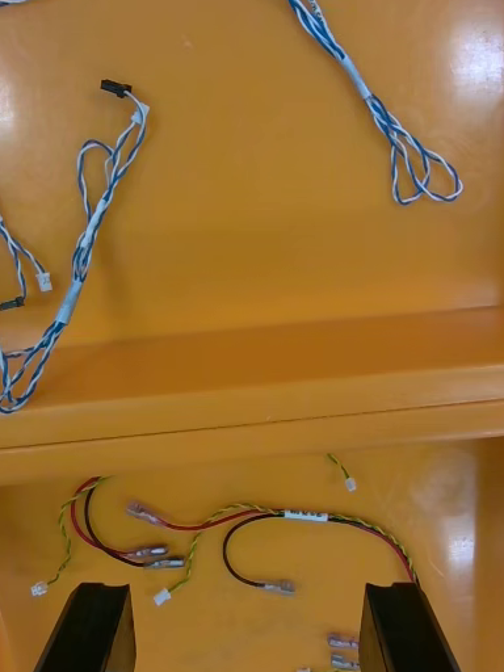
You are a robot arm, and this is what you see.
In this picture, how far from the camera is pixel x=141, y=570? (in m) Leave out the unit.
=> 0.282
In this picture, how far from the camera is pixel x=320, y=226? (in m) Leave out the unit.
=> 0.237
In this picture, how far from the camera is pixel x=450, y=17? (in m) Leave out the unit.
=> 0.216
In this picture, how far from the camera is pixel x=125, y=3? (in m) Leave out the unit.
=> 0.210
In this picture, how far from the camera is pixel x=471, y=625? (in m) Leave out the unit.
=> 0.302
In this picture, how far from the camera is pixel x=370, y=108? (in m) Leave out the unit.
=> 0.221
